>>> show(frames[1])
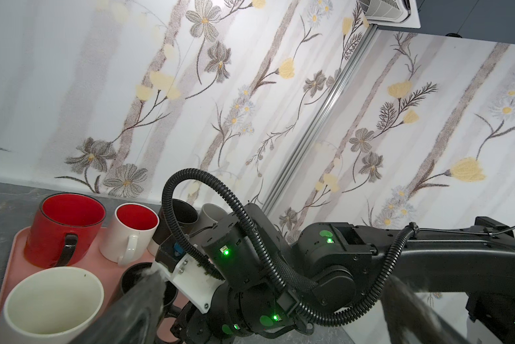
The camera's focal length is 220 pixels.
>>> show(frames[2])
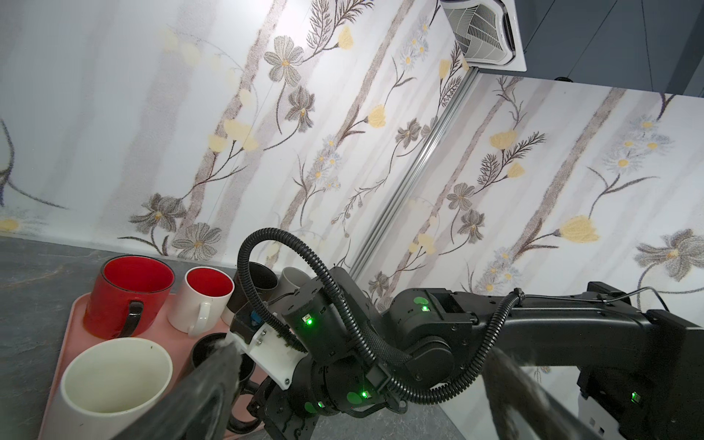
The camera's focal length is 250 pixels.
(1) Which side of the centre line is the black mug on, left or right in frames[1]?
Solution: left
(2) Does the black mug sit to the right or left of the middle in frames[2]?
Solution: left
